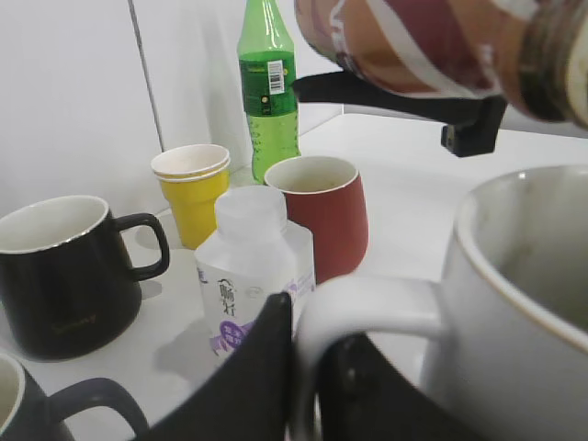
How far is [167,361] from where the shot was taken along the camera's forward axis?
30.6 cm

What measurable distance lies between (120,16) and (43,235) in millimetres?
219

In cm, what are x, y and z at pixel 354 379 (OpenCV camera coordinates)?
(1.0, 3.0, 7.7)

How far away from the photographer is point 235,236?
24.2cm

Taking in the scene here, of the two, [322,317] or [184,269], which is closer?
[322,317]

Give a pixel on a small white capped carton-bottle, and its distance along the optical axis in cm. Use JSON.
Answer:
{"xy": [252, 267], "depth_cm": 23.7}

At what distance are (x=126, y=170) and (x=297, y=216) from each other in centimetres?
22.3

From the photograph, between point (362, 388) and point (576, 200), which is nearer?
point (362, 388)

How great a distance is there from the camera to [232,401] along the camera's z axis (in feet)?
0.23

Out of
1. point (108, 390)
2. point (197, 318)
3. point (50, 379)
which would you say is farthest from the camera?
point (197, 318)

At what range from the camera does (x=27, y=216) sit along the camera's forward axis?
342 mm

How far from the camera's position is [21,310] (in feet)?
0.99

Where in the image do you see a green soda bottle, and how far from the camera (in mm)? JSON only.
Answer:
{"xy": [269, 87], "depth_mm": 474}

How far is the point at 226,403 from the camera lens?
0.231 feet

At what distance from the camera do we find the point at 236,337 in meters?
0.26

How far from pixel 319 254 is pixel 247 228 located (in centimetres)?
12.5

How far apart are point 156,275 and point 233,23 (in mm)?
337

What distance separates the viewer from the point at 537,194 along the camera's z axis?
109 mm

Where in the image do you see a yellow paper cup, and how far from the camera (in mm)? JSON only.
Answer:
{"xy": [195, 187], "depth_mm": 400}

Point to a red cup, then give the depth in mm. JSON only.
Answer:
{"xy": [320, 216], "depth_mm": 339}

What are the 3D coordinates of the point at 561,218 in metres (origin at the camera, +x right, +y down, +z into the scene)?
(0.065, 0.003, 0.111)

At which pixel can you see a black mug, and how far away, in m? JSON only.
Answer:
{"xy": [64, 271], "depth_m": 0.296}
